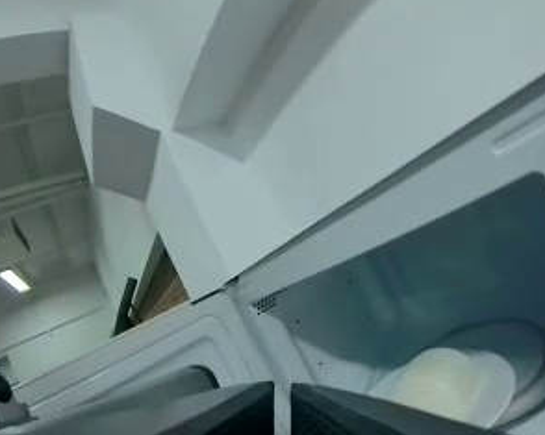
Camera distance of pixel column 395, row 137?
Maybe 465 millimeters.
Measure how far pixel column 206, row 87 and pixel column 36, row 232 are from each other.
That's roughly 4151 millimeters.
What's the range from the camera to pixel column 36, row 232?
It's 3313 millimeters away.
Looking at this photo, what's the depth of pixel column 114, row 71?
That's 748 millimeters.
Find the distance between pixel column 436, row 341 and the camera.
Approximately 330 millimeters.
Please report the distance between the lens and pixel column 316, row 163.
I'd say 618 millimeters.
